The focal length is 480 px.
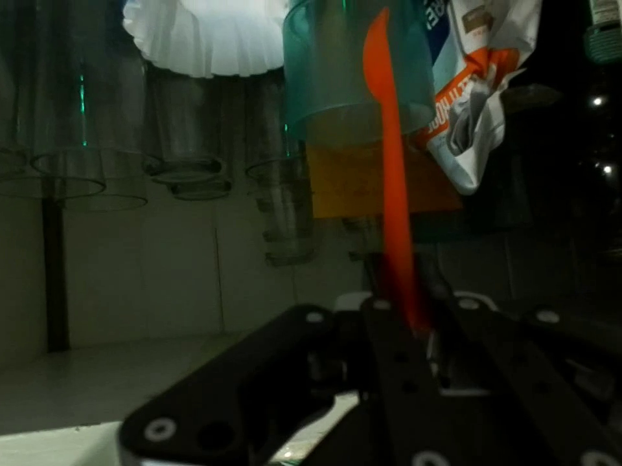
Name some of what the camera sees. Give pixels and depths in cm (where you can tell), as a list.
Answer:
- spoon [391, 143]
- white-orange bag [467, 90]: 24.5 cm
- cup [326, 71]: 23.6 cm

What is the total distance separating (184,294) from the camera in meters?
0.507

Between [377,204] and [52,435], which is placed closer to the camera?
[52,435]

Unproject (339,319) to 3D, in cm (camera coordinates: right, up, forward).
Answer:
(0.8, -2.3, 12.7)

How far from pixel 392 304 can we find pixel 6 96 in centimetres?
32.1

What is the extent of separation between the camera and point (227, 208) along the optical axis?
52.0 cm

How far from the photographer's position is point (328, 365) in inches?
4.74

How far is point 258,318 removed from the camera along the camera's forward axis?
20.07 inches

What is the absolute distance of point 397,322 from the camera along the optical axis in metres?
0.114

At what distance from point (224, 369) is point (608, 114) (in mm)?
302

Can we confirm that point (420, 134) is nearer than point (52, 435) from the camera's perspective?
No

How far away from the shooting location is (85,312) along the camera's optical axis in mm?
498

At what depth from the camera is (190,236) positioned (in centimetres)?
51.4

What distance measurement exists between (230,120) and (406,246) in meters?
0.295

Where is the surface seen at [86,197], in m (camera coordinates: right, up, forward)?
(-0.225, 0.035, 0.476)

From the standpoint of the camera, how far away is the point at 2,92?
1.056 feet

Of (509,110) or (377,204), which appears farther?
(377,204)

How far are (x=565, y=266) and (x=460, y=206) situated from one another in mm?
248
